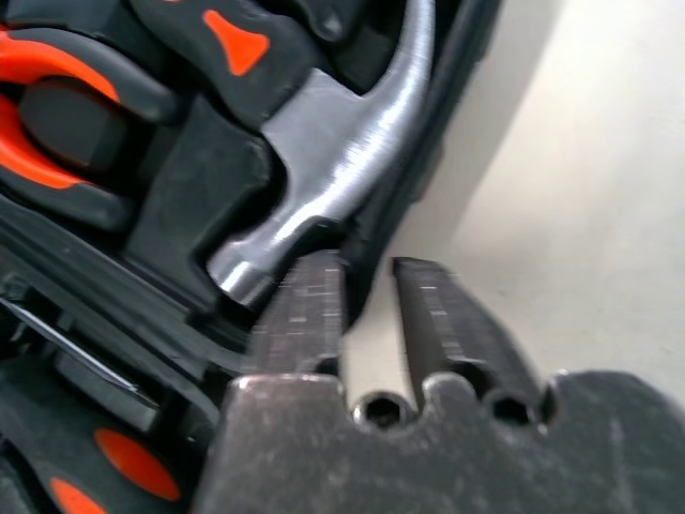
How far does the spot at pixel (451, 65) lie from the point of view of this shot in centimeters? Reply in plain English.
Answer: Measured from the camera, the spot at pixel (451, 65) is 10cm away.
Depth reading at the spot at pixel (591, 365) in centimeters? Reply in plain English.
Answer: The depth of the spot at pixel (591, 365) is 11cm.
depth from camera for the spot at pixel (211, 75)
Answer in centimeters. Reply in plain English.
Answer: From the viewpoint of this photo, the spot at pixel (211, 75) is 11cm away.
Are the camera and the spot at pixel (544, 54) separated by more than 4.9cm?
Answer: Yep.
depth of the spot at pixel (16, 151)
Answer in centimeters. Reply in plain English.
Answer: The camera sees the spot at pixel (16, 151) at a depth of 11cm.
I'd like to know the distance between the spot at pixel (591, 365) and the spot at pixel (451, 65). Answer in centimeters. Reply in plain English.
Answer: The actual distance between the spot at pixel (591, 365) and the spot at pixel (451, 65) is close to 9cm.
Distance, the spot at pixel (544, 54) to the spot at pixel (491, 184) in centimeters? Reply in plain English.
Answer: The distance separating the spot at pixel (544, 54) and the spot at pixel (491, 184) is roughly 4cm.
